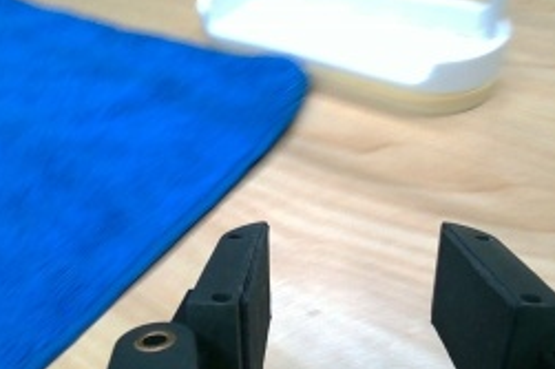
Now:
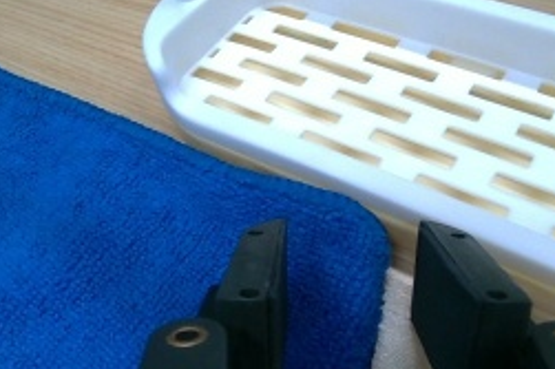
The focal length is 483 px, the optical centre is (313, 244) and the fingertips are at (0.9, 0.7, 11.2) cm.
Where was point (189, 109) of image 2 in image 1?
[217, 29]
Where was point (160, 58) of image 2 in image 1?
[207, 6]
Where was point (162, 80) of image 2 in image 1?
[206, 16]
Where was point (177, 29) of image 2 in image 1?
out of view
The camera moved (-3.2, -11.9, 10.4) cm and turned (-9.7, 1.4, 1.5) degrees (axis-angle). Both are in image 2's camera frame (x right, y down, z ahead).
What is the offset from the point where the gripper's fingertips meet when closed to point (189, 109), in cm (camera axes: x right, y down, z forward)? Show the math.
In image 1: (217, 29)
Lens distortion: small
Without the rotation = (217, 29) rotated by (9.7, -1.4, -1.5) degrees = (187, -77)
Parallax in y = -77 - 109 = -186 px
Pixels from centre = -77 - 244 = -321 px
Depth = (focal length × move down - pixels from centre × move ahead) / parallax = (483 × (-11.9) - (-321) × 10.4) / (-186) = (-5747.7 - (-3338.4)) / (-186) = -2409.3 / (-186) = 13.0 cm
Right of the camera = (x - centre x) × depth / focal length = (189 - 313) × 13.0 / 483 = -3.3 cm
Down from the camera = (y - centre y) × depth / focal length = (109 - 244) × 13.0 / 483 = -3.6 cm
Offset = (right, down, depth) - fingertips = (-3.3, -3.6, 13.0) - (0.9, 0.7, 11.2) = (-4.2, -4.3, 1.8) cm
Would the fingertips close on that exact spot? no
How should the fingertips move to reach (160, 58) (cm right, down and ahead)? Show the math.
In image 1: (207, 6)
Lens distortion: small
Without the rotation = (207, 6) rotated by (9.7, -1.4, -1.5) degrees = (174, -105)
Parallax in y = -105 - 58 = -163 px
Pixels from centre = -105 - 244 = -349 px
Depth = (focal length × move down - pixels from centre × move ahead) / parallax = (483 × (-11.9) - (-349) × 10.4) / (-163) = (-5747.7 - (-3629.6)) / (-163) = -2118.1 / (-163) = 13.0 cm
Right of the camera = (x - centre x) × depth / focal length = (160 - 313) × 13.0 / 483 = -4.1 cm
Down from the camera = (y - centre y) × depth / focal length = (58 - 244) × 13.0 / 483 = -5.0 cm
Offset = (right, down, depth) - fingertips = (-4.1, -5.0, 13.0) - (0.9, 0.7, 11.2) = (-5.0, -5.7, 1.8) cm
Would the fingertips close on that exact spot? no
